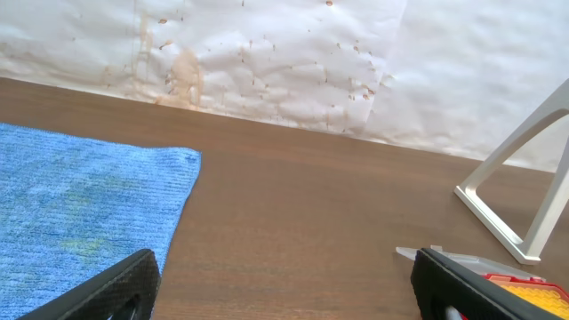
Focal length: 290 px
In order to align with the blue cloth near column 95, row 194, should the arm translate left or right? left
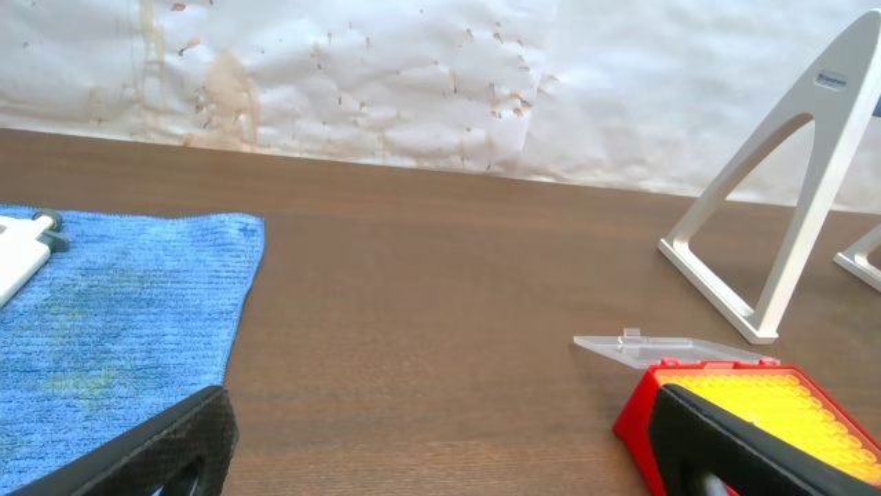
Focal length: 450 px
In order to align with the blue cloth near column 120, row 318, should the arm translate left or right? left
